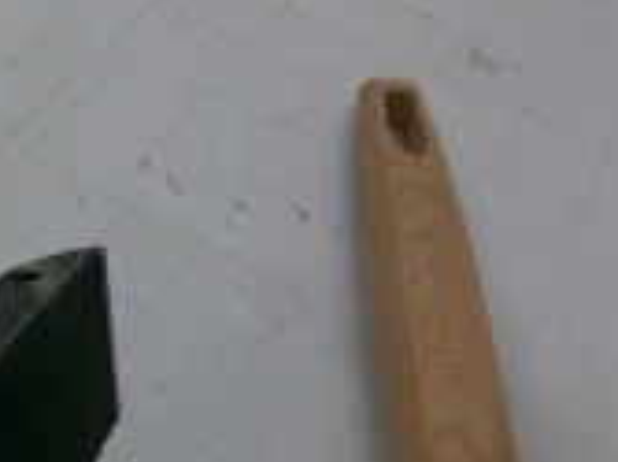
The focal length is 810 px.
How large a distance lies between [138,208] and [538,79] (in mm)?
113

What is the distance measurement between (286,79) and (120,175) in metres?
0.052

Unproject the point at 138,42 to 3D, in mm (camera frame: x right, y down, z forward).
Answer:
(-44, -49, 213)

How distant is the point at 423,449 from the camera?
13.4cm

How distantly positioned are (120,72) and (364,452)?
0.115m

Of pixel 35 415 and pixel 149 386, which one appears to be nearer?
pixel 35 415

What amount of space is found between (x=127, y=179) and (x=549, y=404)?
105mm

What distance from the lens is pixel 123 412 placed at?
152 mm

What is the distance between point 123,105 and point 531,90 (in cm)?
10.6

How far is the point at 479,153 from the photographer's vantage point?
0.200m

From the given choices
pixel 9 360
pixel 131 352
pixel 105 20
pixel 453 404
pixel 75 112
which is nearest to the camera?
pixel 9 360

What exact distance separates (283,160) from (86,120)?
0.048 m

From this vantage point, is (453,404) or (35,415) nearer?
(35,415)

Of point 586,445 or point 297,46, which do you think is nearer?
point 586,445

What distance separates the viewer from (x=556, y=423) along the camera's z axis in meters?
0.157

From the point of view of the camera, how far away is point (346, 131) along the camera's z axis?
0.201 m

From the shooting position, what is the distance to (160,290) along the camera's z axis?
0.552ft

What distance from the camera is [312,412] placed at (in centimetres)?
15.5

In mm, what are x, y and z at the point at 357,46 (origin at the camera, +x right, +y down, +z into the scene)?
(13, -50, 220)

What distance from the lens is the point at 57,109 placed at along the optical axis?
19.6 centimetres

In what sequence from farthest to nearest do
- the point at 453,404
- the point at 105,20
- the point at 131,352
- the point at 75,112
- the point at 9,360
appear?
1. the point at 105,20
2. the point at 75,112
3. the point at 131,352
4. the point at 453,404
5. the point at 9,360

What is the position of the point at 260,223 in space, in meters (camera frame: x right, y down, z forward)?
(-0.011, -0.002, 0.181)

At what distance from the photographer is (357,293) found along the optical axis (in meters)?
0.172
